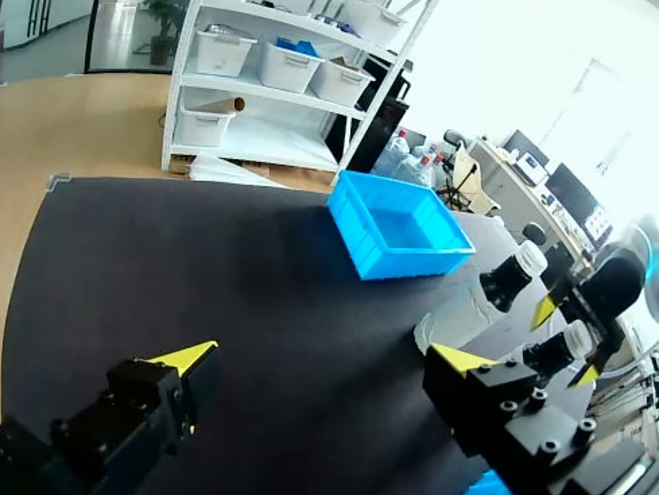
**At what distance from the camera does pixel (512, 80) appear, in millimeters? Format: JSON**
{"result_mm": 1953}

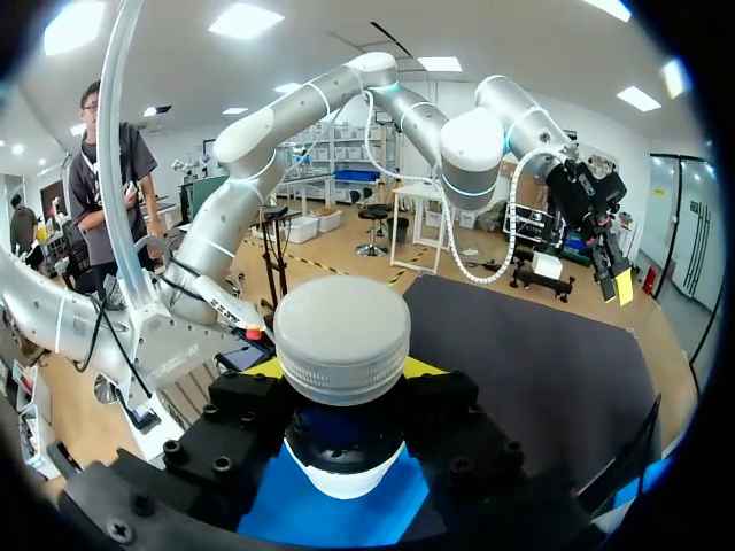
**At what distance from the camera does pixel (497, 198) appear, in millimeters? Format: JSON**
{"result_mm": 3474}

